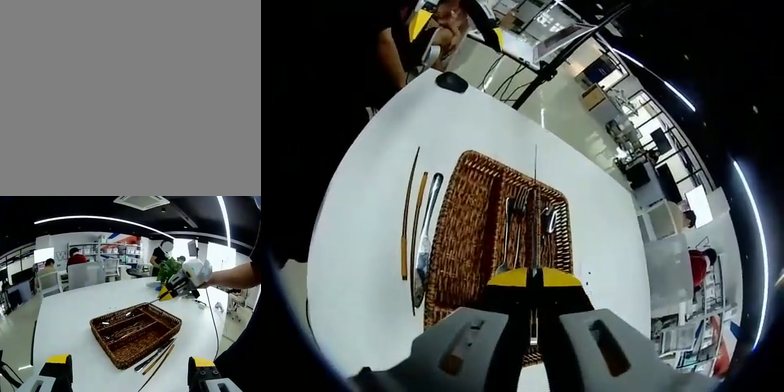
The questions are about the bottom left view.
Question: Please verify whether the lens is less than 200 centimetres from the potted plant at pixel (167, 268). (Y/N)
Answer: Y.

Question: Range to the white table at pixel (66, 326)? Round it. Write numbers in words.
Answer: Forty-three centimetres.

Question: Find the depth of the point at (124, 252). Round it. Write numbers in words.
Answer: Four hundred eleven centimetres.

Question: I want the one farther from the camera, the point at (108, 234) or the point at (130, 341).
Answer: The point at (108, 234).

